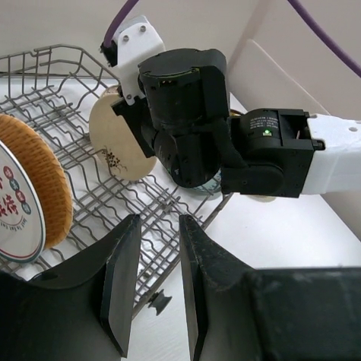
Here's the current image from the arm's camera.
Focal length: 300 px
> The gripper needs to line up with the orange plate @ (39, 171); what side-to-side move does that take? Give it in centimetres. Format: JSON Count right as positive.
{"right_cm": -13.5}
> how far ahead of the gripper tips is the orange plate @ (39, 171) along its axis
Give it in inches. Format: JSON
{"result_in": 5.3}
